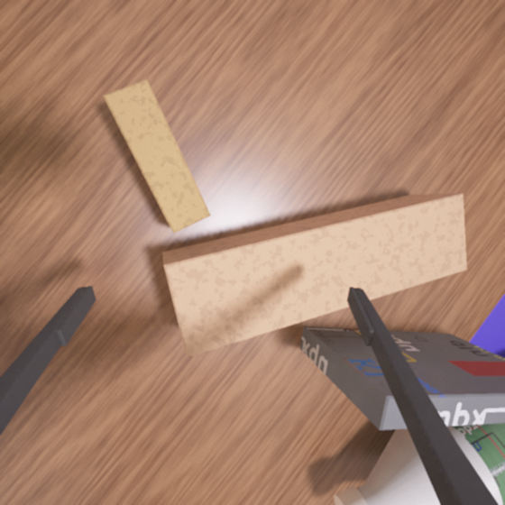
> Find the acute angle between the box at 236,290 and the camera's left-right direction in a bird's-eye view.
11°
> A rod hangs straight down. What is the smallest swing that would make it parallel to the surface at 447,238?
90°
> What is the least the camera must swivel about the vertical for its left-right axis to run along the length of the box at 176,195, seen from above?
66°
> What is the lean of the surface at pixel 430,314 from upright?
90°
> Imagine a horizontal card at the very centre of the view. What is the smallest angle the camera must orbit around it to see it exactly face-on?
19°
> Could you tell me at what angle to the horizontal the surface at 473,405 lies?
0°
